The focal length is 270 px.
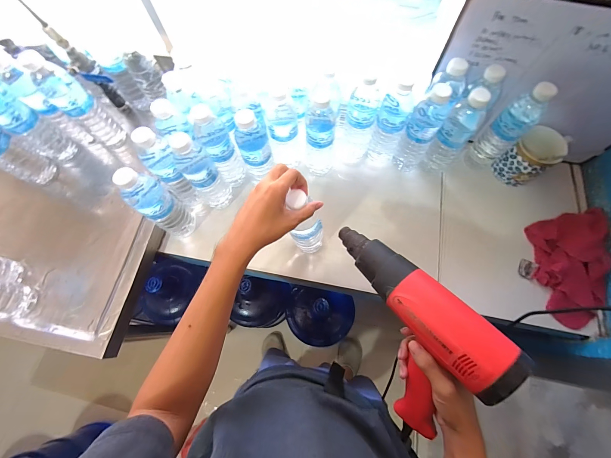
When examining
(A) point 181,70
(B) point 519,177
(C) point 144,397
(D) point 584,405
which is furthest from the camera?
(D) point 584,405

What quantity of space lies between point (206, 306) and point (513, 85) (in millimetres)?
641

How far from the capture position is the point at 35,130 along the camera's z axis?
53.6cm

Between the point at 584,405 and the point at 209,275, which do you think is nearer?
the point at 209,275

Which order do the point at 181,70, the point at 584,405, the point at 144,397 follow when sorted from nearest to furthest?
1. the point at 144,397
2. the point at 181,70
3. the point at 584,405

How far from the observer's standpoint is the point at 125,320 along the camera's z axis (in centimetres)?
51.3

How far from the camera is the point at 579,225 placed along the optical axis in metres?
0.551

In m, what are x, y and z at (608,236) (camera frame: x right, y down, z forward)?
(0.598, 0.014, 0.539)

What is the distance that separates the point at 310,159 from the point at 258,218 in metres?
0.338

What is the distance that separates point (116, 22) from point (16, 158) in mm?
344

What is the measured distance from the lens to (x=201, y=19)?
1.952 feet

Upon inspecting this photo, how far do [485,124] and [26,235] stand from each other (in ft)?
3.231

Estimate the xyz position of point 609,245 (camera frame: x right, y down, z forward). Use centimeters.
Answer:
(59.6, 3.2, 53.5)

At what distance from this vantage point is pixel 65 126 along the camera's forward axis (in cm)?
58.7

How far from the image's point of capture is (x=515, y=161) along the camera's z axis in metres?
0.557

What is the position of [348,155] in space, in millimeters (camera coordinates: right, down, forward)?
(102, -175, 652)

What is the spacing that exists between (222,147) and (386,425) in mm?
510

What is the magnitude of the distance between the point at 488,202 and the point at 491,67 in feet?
0.905

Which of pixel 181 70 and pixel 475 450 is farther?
pixel 181 70

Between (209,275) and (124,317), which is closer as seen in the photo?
(209,275)

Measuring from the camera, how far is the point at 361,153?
25.56 inches

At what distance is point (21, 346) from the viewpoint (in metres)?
1.322

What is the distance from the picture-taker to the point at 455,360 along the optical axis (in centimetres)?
29.9
